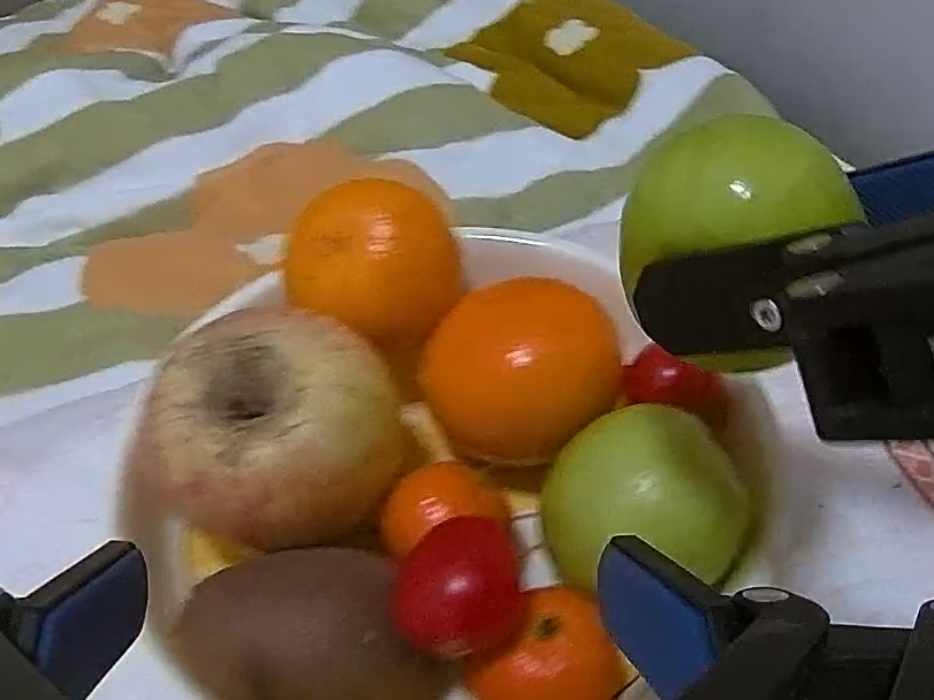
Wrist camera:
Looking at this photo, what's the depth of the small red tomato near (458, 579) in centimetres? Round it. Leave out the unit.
19
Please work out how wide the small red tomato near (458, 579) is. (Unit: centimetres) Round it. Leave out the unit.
3
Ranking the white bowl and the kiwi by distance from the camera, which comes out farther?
white bowl
